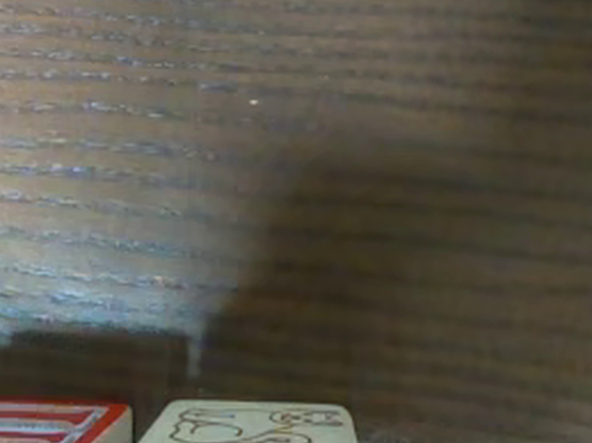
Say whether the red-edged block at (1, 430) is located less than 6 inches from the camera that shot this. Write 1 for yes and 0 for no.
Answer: 1
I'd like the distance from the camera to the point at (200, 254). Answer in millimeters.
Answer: 121 millimeters
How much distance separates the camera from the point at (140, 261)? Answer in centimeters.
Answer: 12.1 centimeters
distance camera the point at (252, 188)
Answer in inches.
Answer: 4.8 inches
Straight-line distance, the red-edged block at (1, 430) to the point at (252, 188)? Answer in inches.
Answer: 2.1 inches
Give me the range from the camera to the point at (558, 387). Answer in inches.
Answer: 4.7 inches
